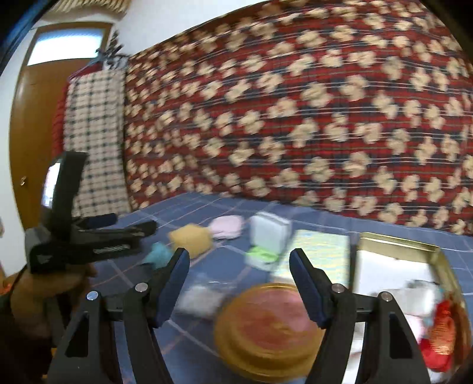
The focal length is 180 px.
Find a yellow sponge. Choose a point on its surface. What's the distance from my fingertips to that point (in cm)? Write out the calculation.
Where the fingertips would meet: pixel (240, 253), depth ≈ 12.9 cm
Yellow sponge: pixel (194, 237), depth ≈ 31.9 cm
Ahead = object depth - fingertip depth = 31.9 - 12.9 = 19.0 cm
Right of the fingertips ≈ -8.1 cm
Down from the fingertips ≈ 2.6 cm
Distance = √(ahead² + right² + down²) = √(19.0² + (-8.1)² + 2.6²) = 20.8 cm
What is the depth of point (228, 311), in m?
0.15
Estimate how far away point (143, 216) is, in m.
0.50
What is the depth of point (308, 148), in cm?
44.9
